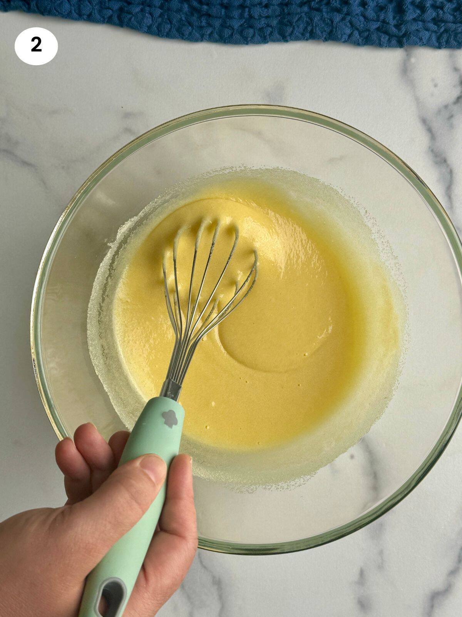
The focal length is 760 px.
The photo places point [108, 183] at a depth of forty-five centimetres.
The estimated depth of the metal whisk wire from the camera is forty-seven centimetres.
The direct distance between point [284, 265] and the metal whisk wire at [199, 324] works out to six centimetres.
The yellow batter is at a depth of forty-seven centimetres.
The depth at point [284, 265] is forty-seven centimetres.
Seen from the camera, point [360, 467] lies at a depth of forty-six centimetres.
